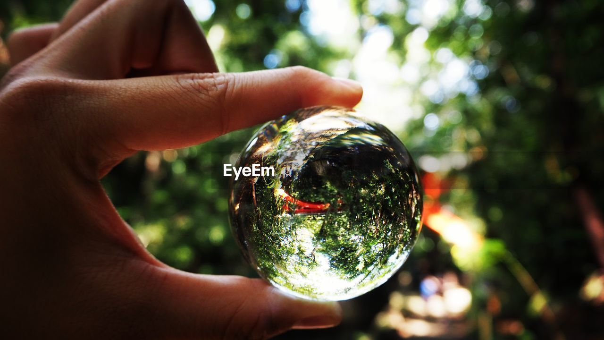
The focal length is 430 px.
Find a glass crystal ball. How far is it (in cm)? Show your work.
Pixel: (325, 204)
Edge pixels: (306, 110), (347, 297)
Span in pixels = sqrt((347 - 306)^2 + (297 - 110)^2) = 191 px
Physical span ≈ 5.5 cm
Distance = focal length * physical span / span in pixels = 430 * 5.5 / 191 = 12.4 cm
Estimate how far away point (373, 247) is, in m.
0.123
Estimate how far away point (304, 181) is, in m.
0.119
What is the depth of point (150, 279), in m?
0.126
